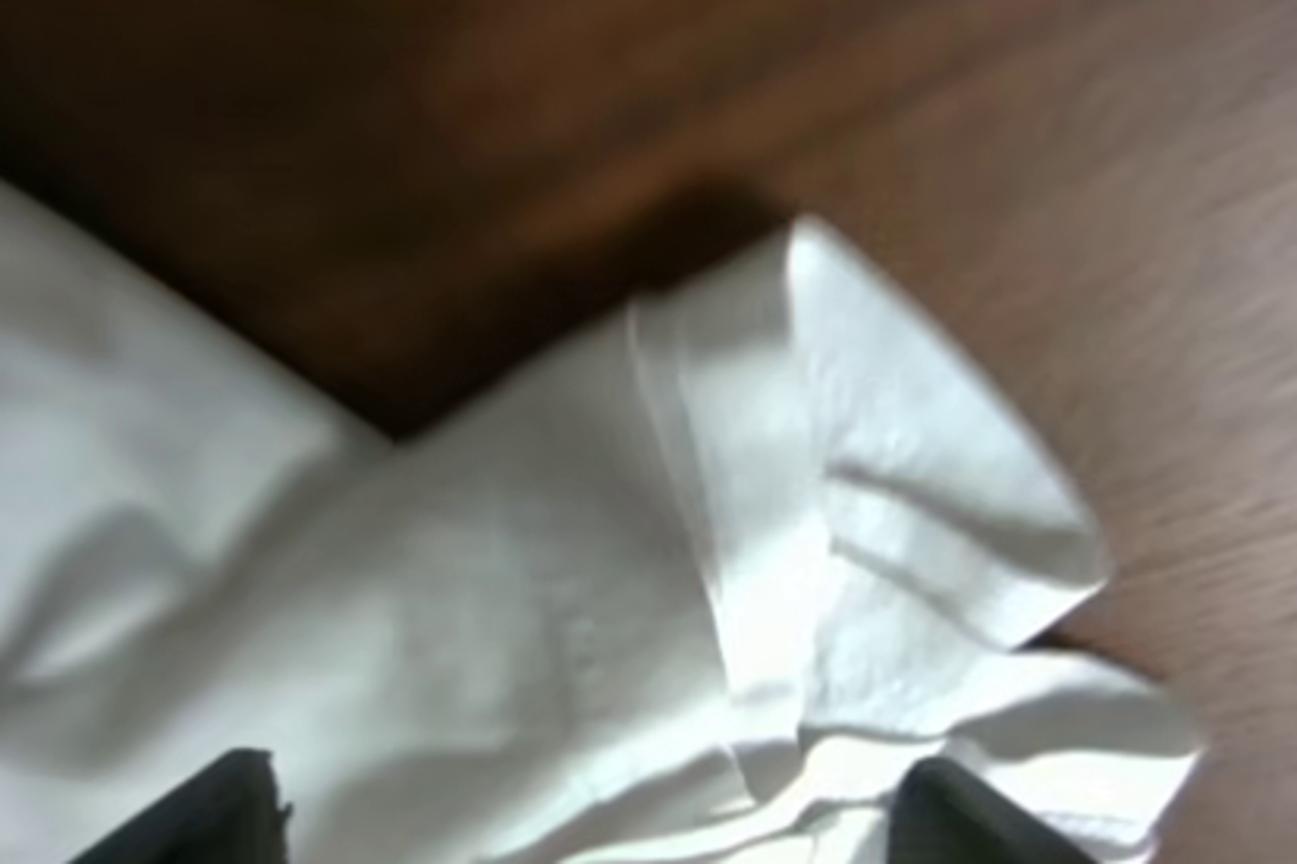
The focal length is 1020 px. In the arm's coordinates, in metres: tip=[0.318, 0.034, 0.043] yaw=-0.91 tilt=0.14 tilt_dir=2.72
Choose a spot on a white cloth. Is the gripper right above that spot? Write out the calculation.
White cloth: pixel (598, 645)
Spot straight below the gripper: (626, 538)
Gap right in the picture ≈ -0.003 m
Gap up in the picture ≈ -0.015 m
Picture right, in the arm's axes = (cos(yaw), sin(yaw)) = (cos(-0.91), sin(-0.91)) = (0.614, -0.790)
Picture up, in the arm's axes = (-sin(yaw), cos(yaw)) = (0.790, 0.614)
Move = gap right · picture right + gap up · picture up = -0.003 · (0.614, -0.790) + (-0.015) · (0.790, 0.614) = (-0.014, -0.007) m
Goal = tip + move = (0.318, 0.034) + (-0.014, -0.007) = (0.304, 0.027) m
Length of the move = √((-0.014)² + (-0.007)²) = 0.016 m
Lined up (within 0.02 m)? 0.016 < 0.02, so yes
